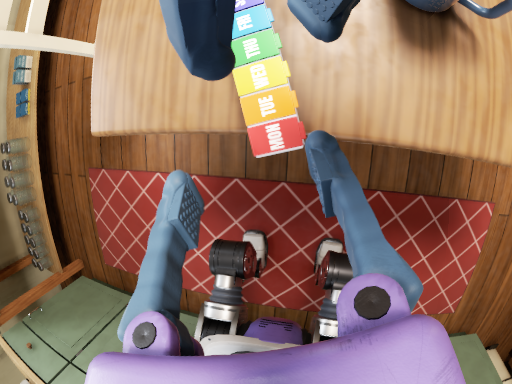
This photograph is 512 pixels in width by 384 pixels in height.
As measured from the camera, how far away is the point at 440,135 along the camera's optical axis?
0.598 ft

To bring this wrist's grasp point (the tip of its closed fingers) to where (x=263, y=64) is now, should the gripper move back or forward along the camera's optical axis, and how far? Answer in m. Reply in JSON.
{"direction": "forward", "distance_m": 0.045}

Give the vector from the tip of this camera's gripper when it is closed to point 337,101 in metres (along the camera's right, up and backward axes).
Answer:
(0.075, 0.070, -0.064)

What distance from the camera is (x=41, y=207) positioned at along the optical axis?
3.778 feet

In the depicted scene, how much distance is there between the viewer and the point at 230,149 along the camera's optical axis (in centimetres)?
101.6

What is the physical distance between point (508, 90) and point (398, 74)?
0.472ft

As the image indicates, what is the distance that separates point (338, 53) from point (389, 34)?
0.183 feet

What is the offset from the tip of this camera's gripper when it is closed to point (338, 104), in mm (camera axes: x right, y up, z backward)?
(75, 67, -64)

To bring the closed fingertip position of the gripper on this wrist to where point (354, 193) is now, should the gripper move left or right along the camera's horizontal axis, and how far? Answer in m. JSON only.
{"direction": "right", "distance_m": 0.039}

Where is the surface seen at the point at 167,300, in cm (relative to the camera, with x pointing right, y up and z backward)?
(-3.2, -3.9, -8.0)

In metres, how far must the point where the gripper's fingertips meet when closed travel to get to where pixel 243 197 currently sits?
0.92

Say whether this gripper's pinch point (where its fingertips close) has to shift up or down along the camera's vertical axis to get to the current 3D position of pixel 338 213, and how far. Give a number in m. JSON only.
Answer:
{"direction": "down", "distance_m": 0.019}

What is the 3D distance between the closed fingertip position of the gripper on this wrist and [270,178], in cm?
87.8

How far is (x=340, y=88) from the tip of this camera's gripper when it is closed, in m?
0.13

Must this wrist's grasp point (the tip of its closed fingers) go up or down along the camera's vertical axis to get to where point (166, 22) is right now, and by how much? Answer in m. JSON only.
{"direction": "up", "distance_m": 0.042}

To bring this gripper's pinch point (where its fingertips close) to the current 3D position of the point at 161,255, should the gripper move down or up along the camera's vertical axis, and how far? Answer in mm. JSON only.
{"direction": "down", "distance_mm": 35}

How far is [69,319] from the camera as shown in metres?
0.96

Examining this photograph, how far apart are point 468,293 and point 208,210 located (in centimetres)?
147.8

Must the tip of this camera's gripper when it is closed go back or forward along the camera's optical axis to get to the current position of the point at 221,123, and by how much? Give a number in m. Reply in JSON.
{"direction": "forward", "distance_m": 0.092}

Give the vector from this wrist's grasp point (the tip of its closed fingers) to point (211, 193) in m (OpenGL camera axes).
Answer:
(-0.194, -0.017, -0.945)
